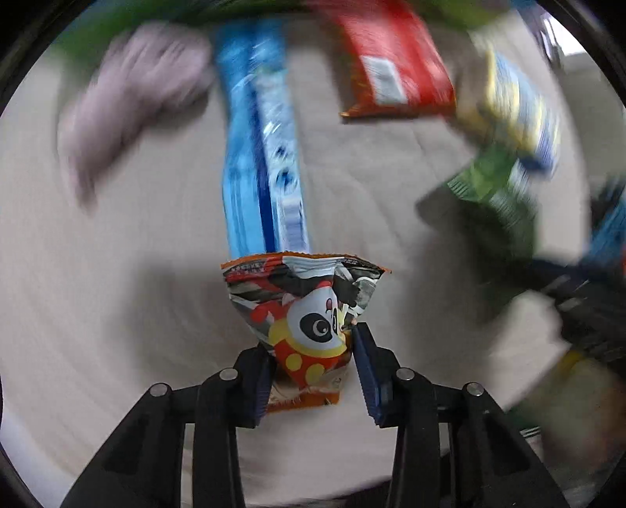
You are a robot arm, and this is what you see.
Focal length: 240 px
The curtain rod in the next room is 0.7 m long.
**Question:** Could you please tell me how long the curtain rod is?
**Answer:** The curtain rod is 0.7 m long.

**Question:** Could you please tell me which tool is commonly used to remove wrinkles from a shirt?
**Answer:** A clothes iron.

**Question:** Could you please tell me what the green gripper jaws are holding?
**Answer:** The gripper jaws are black, not green.

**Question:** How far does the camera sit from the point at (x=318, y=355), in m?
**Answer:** Relative to the camera, the point at (x=318, y=355) sits at a depth of 0.082 m.

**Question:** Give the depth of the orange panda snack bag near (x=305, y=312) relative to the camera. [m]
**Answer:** From where the picture was taken, the orange panda snack bag near (x=305, y=312) is about 0.080 m away.

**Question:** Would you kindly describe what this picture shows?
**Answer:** A black two-jaw gripper holds a small snack packet with a cartoon face above a pale cloth-like surface, with several other colourful packets and a pinkish-grey soft-looking object around it.

